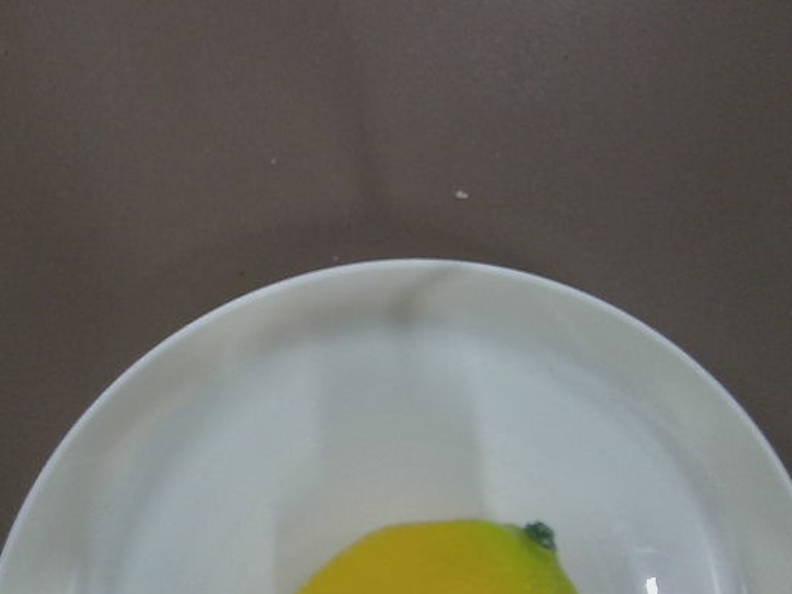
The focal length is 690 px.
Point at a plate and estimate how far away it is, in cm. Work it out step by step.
Location: (354, 398)
Endpoints: (57, 448), (770, 448)
Size in pixels = 770 - 57 = 713 px
True size: about 15.3 cm
Distance = focal length * true size / size in pixels = 690 * 15.3 / 713 = 14.8 cm
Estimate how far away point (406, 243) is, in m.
0.17
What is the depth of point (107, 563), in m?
0.16
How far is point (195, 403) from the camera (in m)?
0.16
